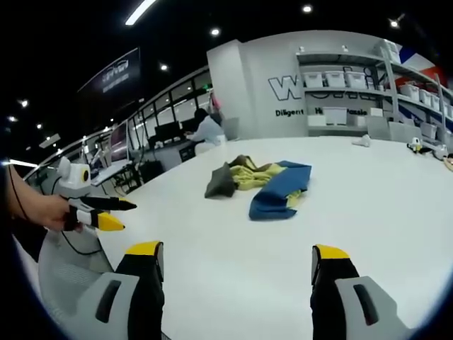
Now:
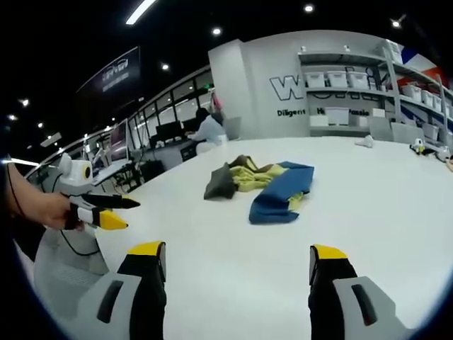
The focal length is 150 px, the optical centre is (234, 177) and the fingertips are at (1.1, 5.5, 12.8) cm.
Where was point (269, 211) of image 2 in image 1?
[268, 208]
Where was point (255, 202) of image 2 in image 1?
[254, 199]
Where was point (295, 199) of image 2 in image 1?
[293, 196]
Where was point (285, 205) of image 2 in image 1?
[284, 202]
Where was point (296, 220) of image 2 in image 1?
[295, 216]
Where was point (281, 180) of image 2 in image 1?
[279, 178]
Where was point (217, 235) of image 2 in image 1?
[218, 232]
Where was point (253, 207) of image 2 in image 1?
[253, 204]
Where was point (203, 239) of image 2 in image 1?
[204, 236]
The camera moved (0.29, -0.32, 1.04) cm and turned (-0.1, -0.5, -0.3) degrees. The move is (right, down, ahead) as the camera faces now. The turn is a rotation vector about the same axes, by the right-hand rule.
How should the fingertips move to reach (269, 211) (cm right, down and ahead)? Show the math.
Same point in image 1: (268, 208)
Lens distortion: small
Without the rotation = (268, 208) rotated by (0.1, 0.5, 0.3) degrees = (269, 208)
Parallax in y = 208 − 211 = -3 px, too small to triangulate
Estimated depth ≈ 29.1 cm
Right of the camera ≈ 7.0 cm
Down from the camera ≈ 6.9 cm
From the fingertips = (right, down, depth) − fingertips = (7.0, 6.9, 29.1) − (1.1, 5.5, 12.8) = (5.9, 1.4, 16.3) cm
Between the fingers? no
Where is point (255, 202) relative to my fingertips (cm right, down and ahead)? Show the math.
Same point in image 1: (254, 199)
Lens distortion: small
Without the rotation = (254, 199) rotated by (0.1, 0.5, 0.3) degrees = (255, 199)
Parallax in y = 199 − 202 = -3 px, too small to triangulate
Estimated depth ≈ 33.4 cm
Right of the camera = (x − centre x) × depth / focal length = (255 − 234) × 33.4 / 150 = 4.7 cm
Down from the camera = (y − centre y) × depth / focal length = (202 − 177) × 33.4 / 150 = 5.6 cm
From the fingertips = (right, down, depth) − fingertips = (4.7, 5.6, 33.4) − (1.1, 5.5, 12.8) = (3.6, 0.1, 20.6) cm
Between the fingers? no
